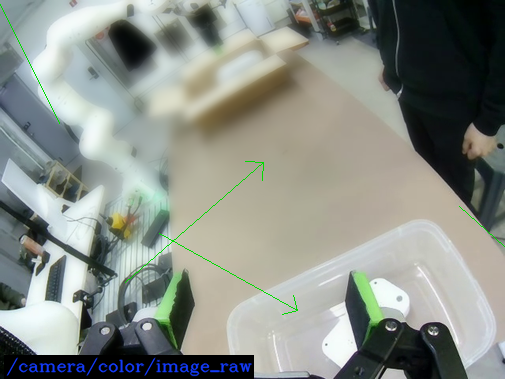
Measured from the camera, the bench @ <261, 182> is 0.678 m away.
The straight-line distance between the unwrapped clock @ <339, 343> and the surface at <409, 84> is 0.579 m.
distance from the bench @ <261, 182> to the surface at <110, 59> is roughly 3.679 m
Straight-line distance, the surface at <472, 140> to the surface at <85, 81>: 4.107 m.
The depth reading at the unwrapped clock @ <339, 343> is 0.345 m.
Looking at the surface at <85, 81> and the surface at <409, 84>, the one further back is the surface at <85, 81>.
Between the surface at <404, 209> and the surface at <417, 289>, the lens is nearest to the surface at <417, 289>.
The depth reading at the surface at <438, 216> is 0.423 m.
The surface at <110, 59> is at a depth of 3.230 m.
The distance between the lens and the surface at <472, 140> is 0.542 m.
